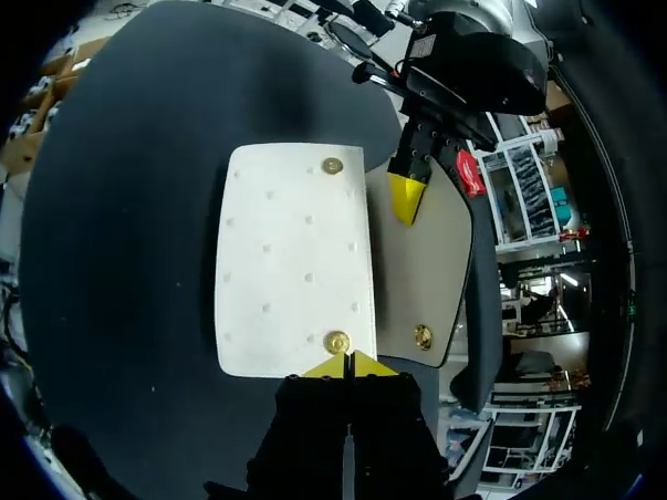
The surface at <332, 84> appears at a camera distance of 0.397m.
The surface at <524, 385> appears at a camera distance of 1.776m.
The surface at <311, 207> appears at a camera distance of 0.191m.
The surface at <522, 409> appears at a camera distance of 1.523m.
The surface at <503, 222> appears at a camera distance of 2.367m.
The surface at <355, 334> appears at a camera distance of 0.171m.
